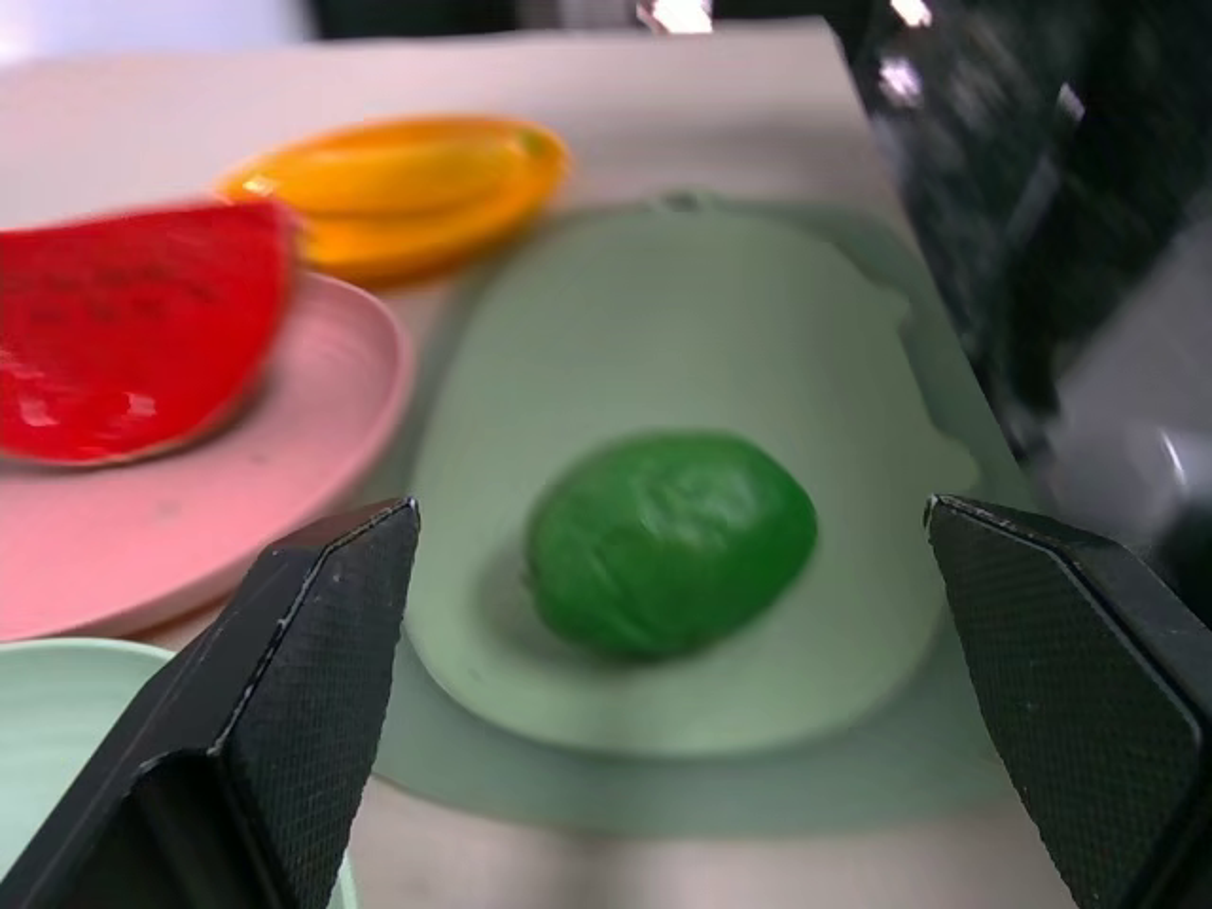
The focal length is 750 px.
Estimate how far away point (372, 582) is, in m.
0.083
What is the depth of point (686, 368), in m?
0.279
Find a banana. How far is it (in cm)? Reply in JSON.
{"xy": [398, 173], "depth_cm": 41.8}
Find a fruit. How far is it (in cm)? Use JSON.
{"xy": [671, 540], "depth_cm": 16.2}
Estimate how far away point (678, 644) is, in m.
0.173
